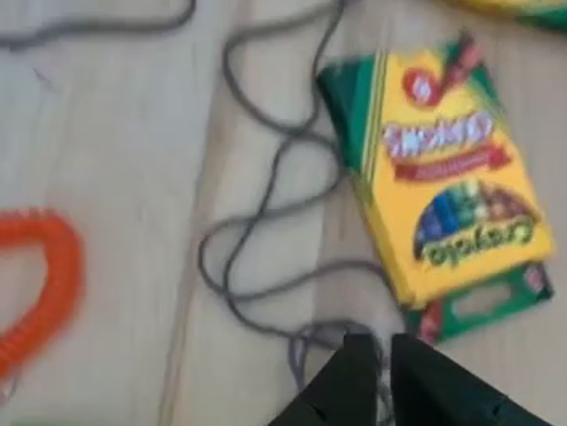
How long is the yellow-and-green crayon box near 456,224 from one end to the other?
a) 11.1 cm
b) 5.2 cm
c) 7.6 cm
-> a
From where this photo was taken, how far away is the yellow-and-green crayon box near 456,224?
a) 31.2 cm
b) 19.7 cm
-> b
